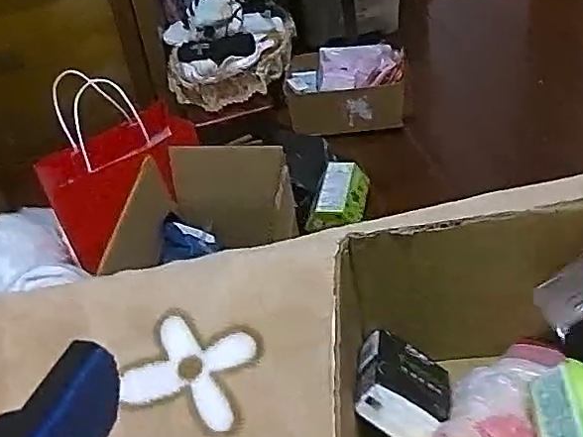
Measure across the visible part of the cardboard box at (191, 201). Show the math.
Actual size ~ 22.3 cm
Edge pixels: (121, 216), (289, 182)
Size in pixels = sqrt((289 - 121)**2 + (216 - 182)**2) = 171 px
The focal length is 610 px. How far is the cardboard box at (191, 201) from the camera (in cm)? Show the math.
Distance from the camera = focal length * actual size / size in pixels = 610 * 22.3 / 171 = 79.5 cm
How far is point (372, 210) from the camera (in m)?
1.111
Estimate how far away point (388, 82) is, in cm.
121.0
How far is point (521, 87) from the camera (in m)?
1.442
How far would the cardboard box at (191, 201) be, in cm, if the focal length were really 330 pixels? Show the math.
Distance from the camera = focal length * actual size / size in pixels = 330 * 22.3 / 171 = 43.0 cm
